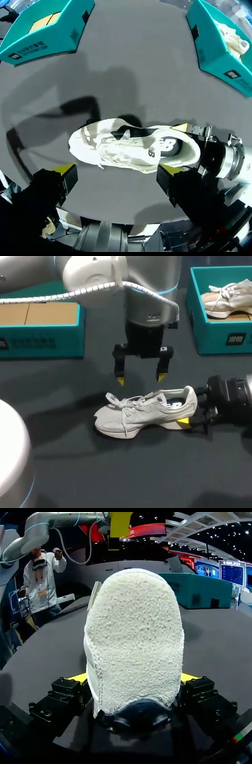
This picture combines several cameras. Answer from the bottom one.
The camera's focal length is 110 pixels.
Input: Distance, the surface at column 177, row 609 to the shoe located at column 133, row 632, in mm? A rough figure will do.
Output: 32 mm
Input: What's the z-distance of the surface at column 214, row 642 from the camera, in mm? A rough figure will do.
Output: 185 mm
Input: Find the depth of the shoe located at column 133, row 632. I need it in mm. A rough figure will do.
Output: 61 mm
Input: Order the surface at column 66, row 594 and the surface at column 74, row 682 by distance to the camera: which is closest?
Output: The surface at column 74, row 682
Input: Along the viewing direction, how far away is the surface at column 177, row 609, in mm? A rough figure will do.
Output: 63 mm
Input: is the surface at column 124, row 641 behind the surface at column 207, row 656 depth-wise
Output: No
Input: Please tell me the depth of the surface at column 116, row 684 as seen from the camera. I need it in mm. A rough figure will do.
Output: 63 mm
